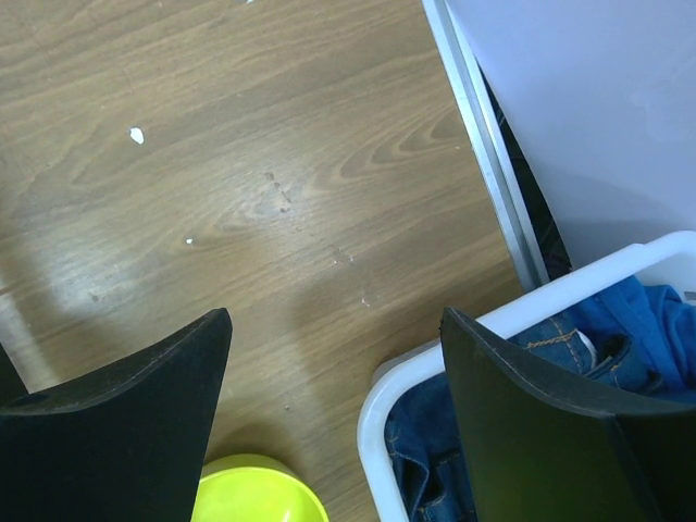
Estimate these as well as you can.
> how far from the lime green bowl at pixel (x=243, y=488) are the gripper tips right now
212 mm.
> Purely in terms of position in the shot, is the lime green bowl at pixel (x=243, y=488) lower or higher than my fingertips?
Lower.
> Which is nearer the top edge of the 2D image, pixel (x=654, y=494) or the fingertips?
The fingertips.
